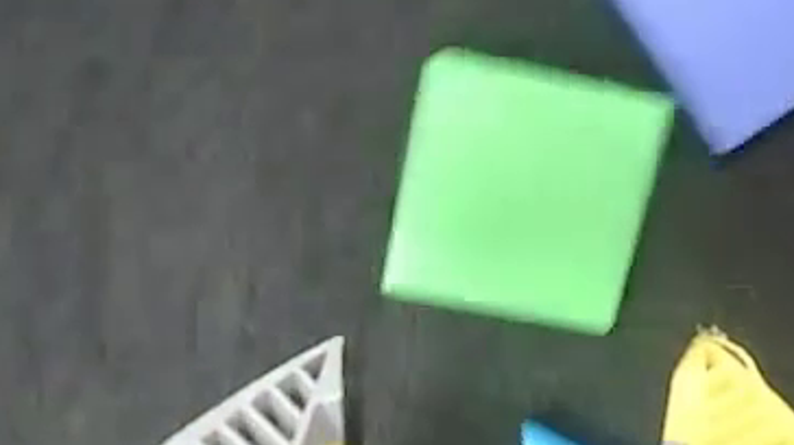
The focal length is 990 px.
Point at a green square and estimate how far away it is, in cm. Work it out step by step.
Pixel: (528, 175)
Opposite edges: (503, 314), (551, 70)
Size in the image = √((551 - 503)² + (314 - 70)²) = 249 px
Real size ≈ 3.5 cm
Depth = focal length · real size / size in the image = 990 · 3.5 / 249 = 13.9 cm
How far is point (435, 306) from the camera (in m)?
0.152
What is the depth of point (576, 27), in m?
0.141
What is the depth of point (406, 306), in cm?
15.2
